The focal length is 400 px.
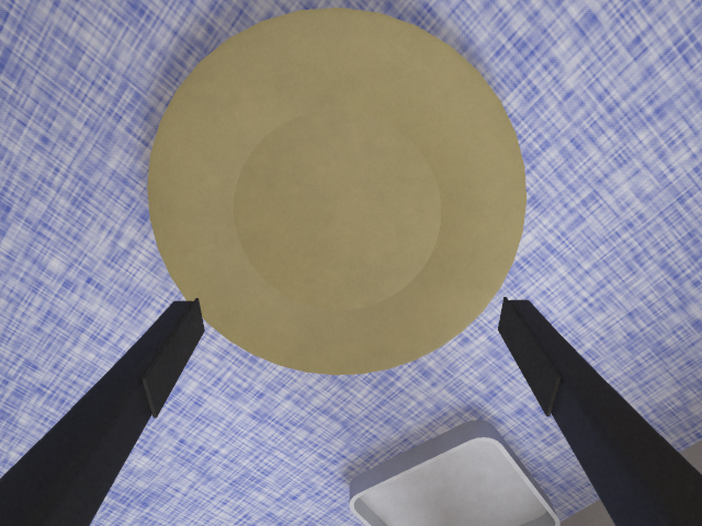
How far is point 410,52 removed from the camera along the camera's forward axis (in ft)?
0.798

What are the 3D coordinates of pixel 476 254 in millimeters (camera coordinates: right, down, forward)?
(93, -6, 299)

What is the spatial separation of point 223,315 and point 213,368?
0.069 metres

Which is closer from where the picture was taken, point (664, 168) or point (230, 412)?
point (664, 168)

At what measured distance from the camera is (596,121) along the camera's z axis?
271mm

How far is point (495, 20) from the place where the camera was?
249 millimetres

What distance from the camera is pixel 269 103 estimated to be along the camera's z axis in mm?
262

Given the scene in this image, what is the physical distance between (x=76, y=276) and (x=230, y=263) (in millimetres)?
130

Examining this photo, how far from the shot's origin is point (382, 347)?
33.2cm

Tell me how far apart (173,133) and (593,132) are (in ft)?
0.923

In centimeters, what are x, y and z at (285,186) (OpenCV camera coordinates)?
(-4.7, -5.4, 28.8)

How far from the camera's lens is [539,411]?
0.374 m

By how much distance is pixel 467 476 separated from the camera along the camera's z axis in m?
0.405

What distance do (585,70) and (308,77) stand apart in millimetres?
177

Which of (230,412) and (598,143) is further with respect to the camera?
(230,412)

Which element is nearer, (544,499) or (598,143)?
(598,143)

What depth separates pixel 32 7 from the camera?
24.9 cm
